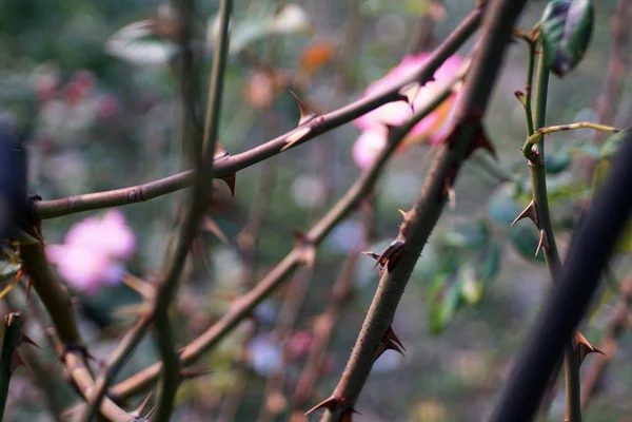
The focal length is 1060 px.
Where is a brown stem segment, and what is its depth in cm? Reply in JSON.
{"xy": [268, 147], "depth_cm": 45.6}
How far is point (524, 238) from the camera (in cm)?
63.8
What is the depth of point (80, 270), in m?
0.884
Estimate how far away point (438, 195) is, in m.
0.451
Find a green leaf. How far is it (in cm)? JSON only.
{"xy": [443, 301], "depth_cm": 68.4}
